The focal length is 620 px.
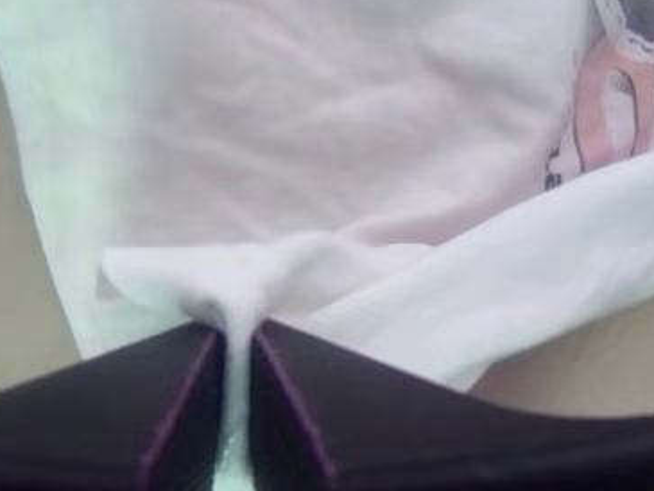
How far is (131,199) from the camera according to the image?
0.142m

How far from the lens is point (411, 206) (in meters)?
0.174

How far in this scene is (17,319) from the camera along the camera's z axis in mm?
142

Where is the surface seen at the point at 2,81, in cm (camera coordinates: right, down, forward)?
(-7.4, -3.7, 12.4)

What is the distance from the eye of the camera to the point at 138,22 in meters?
0.130

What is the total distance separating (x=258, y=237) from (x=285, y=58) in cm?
4.6

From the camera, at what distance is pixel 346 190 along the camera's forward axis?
16.6cm

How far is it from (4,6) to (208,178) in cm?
6.5

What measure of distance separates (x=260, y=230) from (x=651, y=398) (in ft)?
0.879

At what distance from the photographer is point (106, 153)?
0.137 meters

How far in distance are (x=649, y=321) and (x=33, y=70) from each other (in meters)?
0.288

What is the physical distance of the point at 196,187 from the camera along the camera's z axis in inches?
5.83

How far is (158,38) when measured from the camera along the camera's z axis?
0.436ft

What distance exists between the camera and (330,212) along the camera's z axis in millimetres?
166

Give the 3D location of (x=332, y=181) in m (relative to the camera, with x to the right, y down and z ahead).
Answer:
(0.001, -0.017, 0.164)

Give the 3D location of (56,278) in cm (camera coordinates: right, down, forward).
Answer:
(-6.7, 0.9, 14.4)

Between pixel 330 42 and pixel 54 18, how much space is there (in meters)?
0.070

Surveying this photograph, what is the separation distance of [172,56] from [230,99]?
0.058 ft
